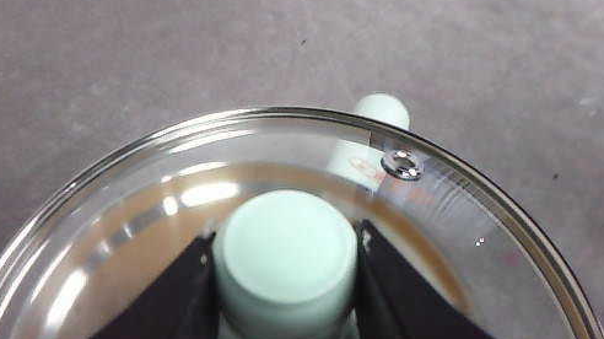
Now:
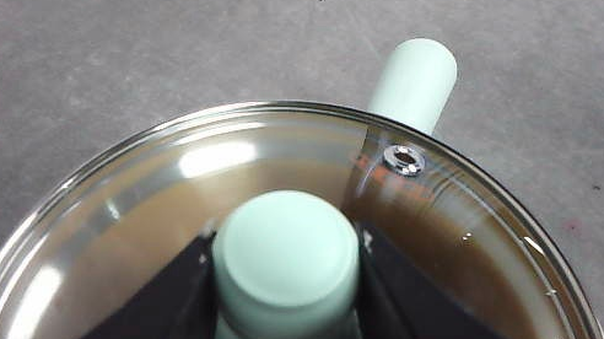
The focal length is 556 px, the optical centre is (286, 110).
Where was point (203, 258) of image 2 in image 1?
on the gripper
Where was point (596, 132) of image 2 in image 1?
[538, 173]
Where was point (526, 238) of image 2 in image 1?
moved
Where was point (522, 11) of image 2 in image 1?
[481, 62]
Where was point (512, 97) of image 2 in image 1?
[467, 139]
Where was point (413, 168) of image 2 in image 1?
moved
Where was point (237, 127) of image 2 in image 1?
moved
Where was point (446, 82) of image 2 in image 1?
hidden
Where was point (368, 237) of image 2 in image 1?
on the gripper
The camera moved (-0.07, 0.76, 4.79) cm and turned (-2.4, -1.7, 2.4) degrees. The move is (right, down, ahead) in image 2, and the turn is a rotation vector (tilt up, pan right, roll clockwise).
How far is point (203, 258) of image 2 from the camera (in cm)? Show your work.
In image 1: it moves with the camera, so can't triangulate
Depth ≈ 10.3 cm
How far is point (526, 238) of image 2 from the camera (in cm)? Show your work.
In image 1: it moved, so can't triangulate
Depth ≈ 16.1 cm
